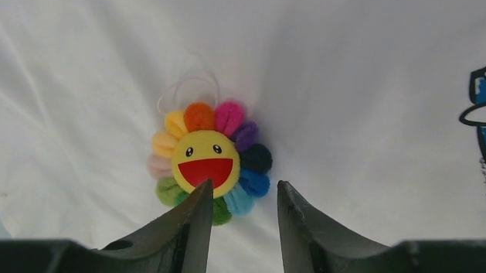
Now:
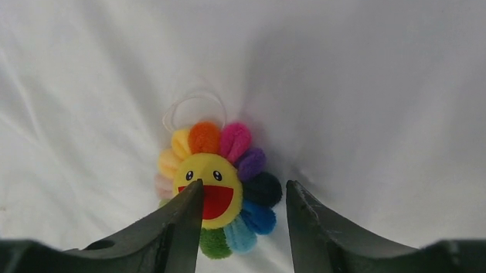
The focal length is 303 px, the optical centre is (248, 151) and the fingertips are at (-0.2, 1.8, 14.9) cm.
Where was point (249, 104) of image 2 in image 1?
[242, 85]
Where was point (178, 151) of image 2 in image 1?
[174, 131]
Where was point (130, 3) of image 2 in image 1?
out of view
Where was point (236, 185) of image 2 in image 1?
[234, 156]
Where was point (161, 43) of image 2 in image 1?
[161, 32]
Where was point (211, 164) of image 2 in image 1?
[210, 139]
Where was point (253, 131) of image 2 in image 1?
[247, 107]
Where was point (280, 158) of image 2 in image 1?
[271, 130]
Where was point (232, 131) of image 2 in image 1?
[226, 108]
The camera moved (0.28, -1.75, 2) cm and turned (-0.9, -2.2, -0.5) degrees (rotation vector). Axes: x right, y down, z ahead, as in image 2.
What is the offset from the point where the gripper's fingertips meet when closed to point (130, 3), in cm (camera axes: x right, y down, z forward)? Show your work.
Same point in image 1: out of view, so can't triangulate
Depth: about 15.8 cm
Right of the camera = (x - centre x) * depth / focal length = (130 - 248) * 15.8 / 303 = -6.2 cm
Down from the camera = (y - centre y) * depth / focal length = (3 - 151) * 15.8 / 303 = -7.7 cm
Offset = (right, down, depth) - fingertips = (-6.2, -7.7, 15.8) - (-0.2, 1.8, 14.9) = (-6.0, -9.5, 0.9) cm
Between the fingers? no
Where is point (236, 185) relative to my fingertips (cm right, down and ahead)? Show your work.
Same point in image 1: (234, 156)
Lens distortion: small
Without the rotation = (234, 156) rotated by (0.9, 2.2, 0.5) degrees = (246, 151)
Disparity in y = 151 - 185 = -34 px
Pixels from centre = 151 - 151 = 0 px
Depth = (focal length * move down - pixels from centre * move ahead) / disparity = (303 * (-1.75) - 0 * 2) / (-34) = (-530.25 - 0) / (-34) = -530.25 / (-34) = 15.6 cm
Right of the camera = (x - centre x) * depth / focal length = (236 - 248) * 15.6 / 303 = -0.6 cm
Down from the camera = (y - centre y) * depth / focal length = (185 - 151) * 15.6 / 303 = 1.8 cm
Offset = (right, down, depth) - fingertips = (-0.6, 1.8, 15.6) - (-0.2, 1.8, 14.9) = (-0.4, 0.0, 0.7) cm
Between the fingers? yes
